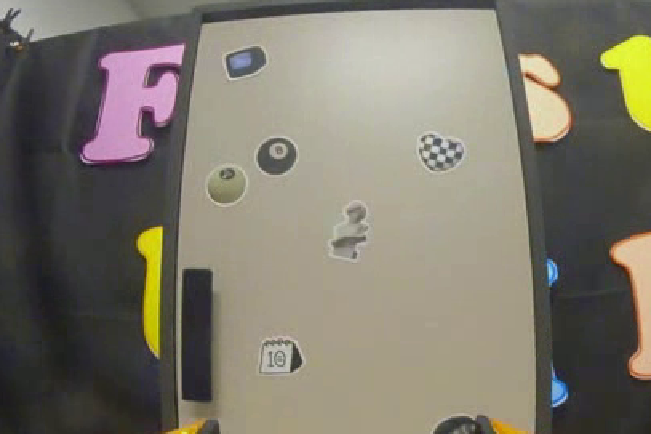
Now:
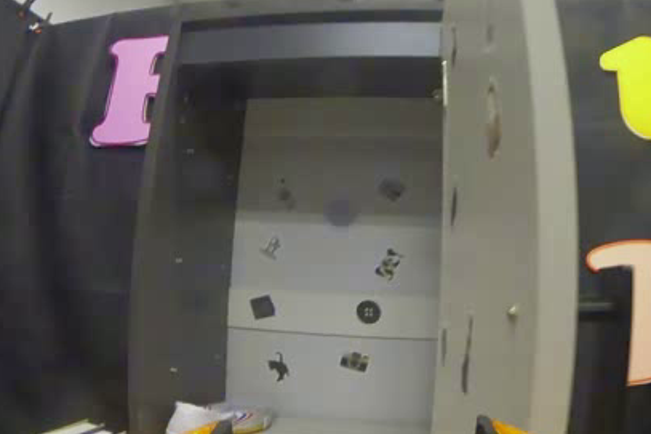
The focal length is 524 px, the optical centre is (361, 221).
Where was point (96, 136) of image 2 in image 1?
[88, 154]
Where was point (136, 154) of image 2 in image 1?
[132, 171]
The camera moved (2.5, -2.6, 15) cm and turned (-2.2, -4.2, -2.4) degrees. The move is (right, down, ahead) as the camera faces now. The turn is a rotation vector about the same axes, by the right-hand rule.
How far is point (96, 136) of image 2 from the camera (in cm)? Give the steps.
Same point in image 1: (88, 154)
Lens distortion: too large to triangulate
Estimated depth ≈ 102.6 cm
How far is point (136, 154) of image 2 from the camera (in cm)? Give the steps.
Same point in image 1: (132, 171)
Lens distortion: too large to triangulate
Estimated depth ≈ 101.1 cm
